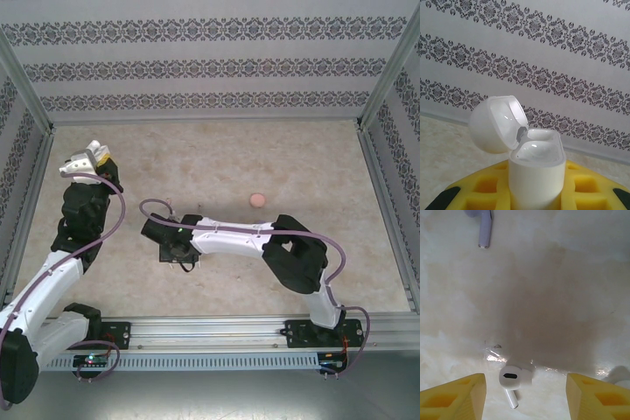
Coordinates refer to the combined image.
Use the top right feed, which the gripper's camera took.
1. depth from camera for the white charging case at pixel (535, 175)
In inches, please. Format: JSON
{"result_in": 2.2}
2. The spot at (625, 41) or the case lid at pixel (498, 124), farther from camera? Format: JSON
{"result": "spot at (625, 41)"}
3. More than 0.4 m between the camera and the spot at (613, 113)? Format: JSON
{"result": true}
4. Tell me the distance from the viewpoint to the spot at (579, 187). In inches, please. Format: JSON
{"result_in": 2.8}
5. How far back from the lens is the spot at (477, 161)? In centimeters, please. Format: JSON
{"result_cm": 44.7}
